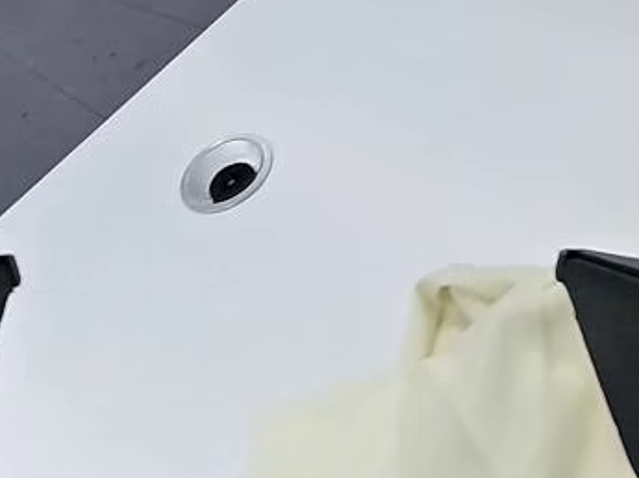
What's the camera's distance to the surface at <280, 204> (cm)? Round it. 33cm
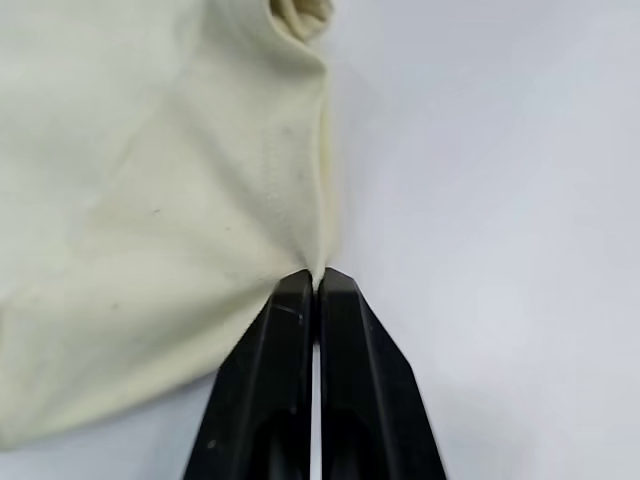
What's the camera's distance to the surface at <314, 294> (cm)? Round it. 8cm
